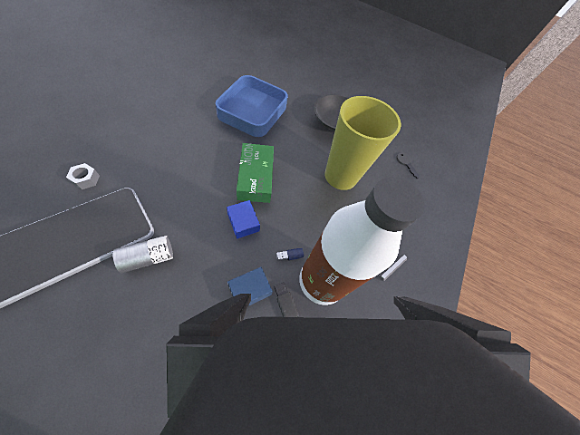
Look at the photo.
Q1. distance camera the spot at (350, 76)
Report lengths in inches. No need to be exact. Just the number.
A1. 20

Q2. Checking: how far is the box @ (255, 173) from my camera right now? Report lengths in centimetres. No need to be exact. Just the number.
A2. 33

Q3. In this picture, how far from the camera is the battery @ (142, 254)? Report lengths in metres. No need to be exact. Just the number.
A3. 0.26

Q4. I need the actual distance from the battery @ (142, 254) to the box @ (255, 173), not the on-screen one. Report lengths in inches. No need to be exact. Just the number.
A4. 6

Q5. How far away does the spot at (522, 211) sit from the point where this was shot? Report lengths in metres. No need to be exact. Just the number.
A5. 1.48

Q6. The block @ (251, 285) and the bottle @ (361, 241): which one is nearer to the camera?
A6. bottle

